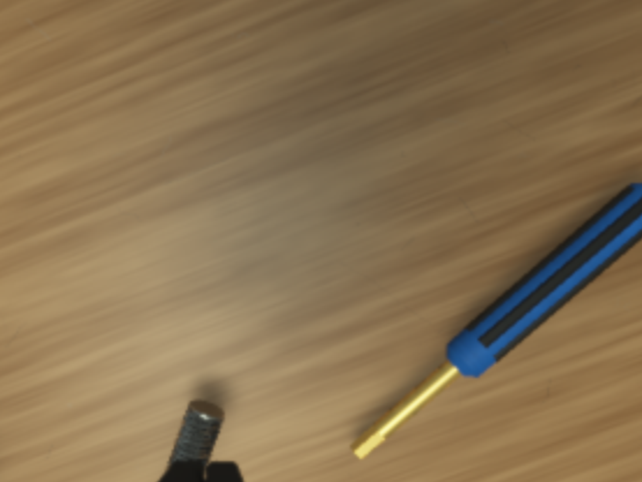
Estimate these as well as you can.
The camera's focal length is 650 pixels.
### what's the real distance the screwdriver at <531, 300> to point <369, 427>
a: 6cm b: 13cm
a

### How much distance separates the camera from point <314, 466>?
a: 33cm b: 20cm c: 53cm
b

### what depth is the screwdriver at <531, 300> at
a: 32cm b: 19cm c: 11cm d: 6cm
b

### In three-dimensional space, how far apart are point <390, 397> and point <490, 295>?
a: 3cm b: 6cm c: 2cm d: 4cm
d

